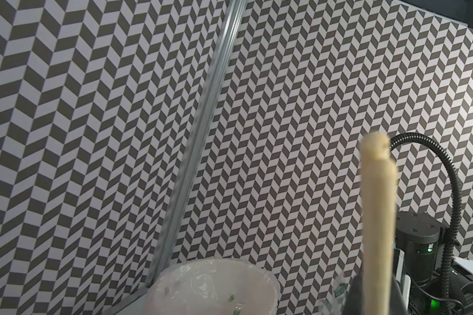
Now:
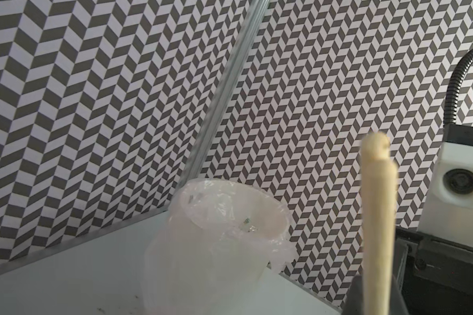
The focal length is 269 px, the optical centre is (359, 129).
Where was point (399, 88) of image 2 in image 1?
[371, 126]
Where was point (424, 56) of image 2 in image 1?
[391, 91]
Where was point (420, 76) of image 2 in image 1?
[390, 110]
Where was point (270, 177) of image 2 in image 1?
[252, 236]
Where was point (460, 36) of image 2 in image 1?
[423, 68]
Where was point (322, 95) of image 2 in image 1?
[295, 144]
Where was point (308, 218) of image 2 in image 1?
[298, 273]
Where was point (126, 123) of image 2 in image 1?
[84, 219]
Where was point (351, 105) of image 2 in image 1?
[326, 149]
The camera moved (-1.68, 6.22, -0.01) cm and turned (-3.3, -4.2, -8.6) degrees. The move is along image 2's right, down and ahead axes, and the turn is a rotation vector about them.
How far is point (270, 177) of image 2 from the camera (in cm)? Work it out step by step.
Match in image 1: (252, 236)
Lens distortion: small, but non-square pixels can throw off triangulation
Estimated depth ≈ 79.3 cm
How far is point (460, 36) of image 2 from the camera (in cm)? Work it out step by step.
Match in image 1: (423, 68)
Lens distortion: small, but non-square pixels can throw off triangulation
Estimated depth ≈ 70.3 cm
